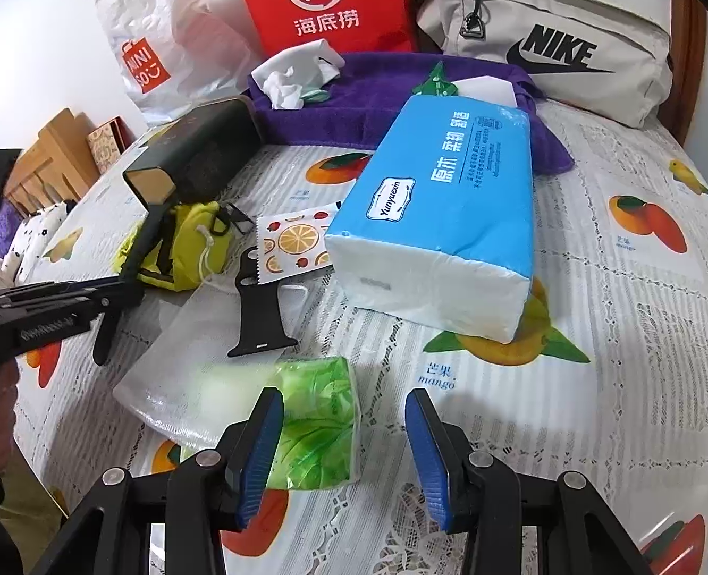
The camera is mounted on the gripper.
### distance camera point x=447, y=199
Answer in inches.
The camera is 5.2 in from point x=447, y=199.

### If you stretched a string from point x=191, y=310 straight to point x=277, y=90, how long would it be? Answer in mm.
Just about 277 mm.

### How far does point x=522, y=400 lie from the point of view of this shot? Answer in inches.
It's 5.1 in away.

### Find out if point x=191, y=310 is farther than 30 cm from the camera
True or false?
false

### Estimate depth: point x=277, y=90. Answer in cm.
It's roughly 32.1 cm from the lens.

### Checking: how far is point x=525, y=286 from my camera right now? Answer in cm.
About 11.3 cm from the camera.

